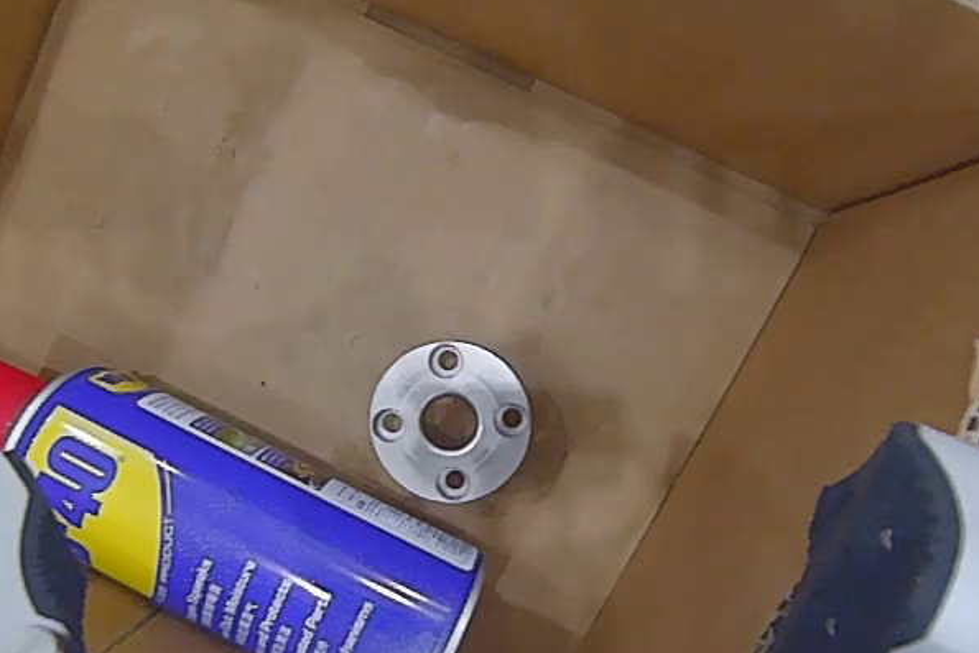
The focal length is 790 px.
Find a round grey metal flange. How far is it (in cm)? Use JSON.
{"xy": [446, 408], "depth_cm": 27.0}
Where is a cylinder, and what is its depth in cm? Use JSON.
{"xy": [255, 546], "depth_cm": 23.9}
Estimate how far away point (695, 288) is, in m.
0.270
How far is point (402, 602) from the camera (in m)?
0.236
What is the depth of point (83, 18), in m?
0.289
